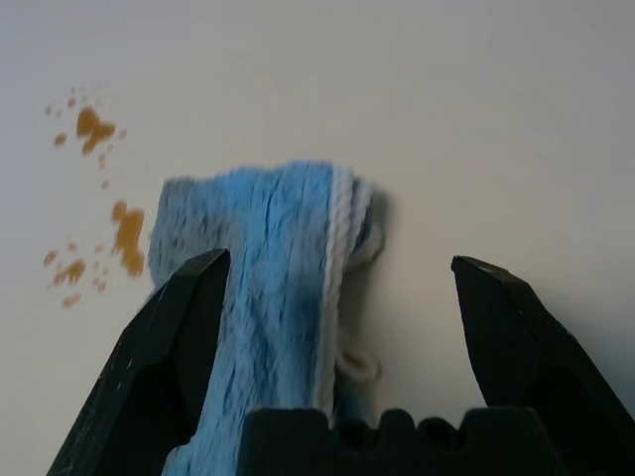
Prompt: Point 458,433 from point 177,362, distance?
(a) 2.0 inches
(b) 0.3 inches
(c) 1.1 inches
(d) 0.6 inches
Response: (a)

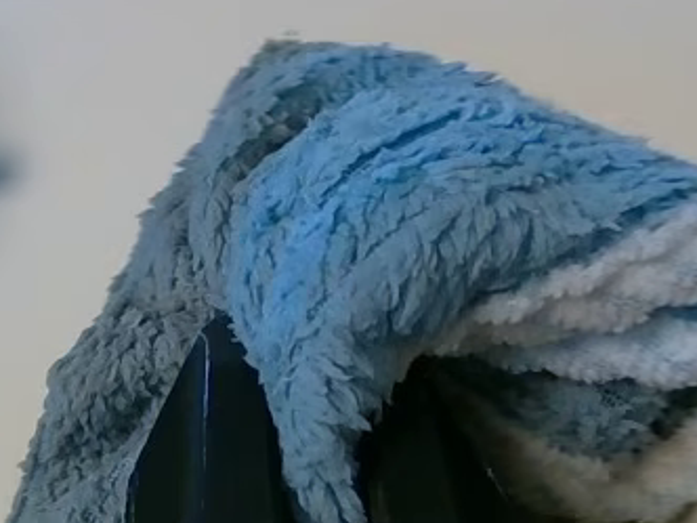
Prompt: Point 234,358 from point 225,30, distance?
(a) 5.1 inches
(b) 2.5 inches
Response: (a)

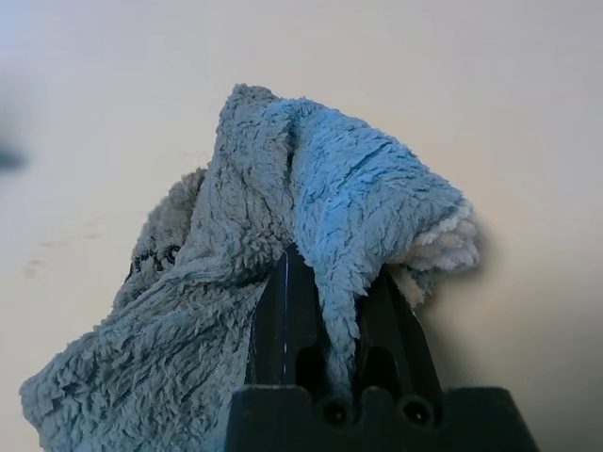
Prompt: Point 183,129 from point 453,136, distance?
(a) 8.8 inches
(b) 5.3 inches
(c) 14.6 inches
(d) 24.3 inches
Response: (b)

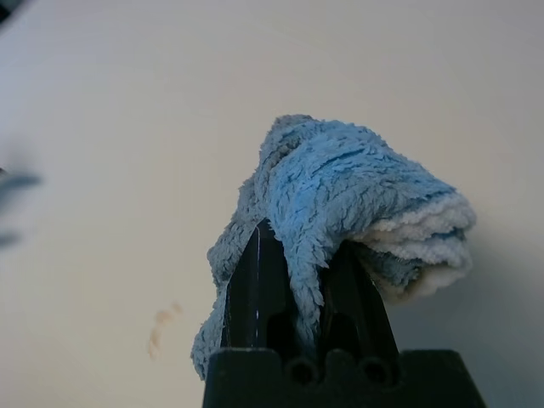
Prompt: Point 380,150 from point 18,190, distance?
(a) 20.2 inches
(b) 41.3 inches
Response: (a)

